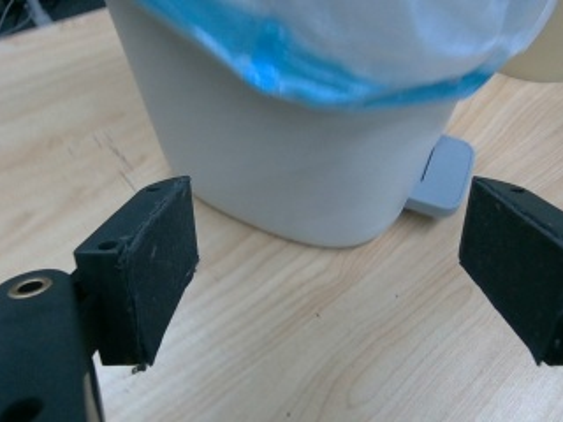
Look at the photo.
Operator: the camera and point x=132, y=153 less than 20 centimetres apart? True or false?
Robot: False
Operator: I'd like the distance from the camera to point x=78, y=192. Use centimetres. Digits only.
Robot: 27.5
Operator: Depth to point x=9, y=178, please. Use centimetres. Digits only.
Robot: 28.3
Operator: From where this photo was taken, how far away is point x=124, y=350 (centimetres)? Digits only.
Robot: 7.8
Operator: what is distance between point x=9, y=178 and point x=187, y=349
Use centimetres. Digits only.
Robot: 19.0
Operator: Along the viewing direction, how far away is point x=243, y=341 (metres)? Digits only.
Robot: 0.209
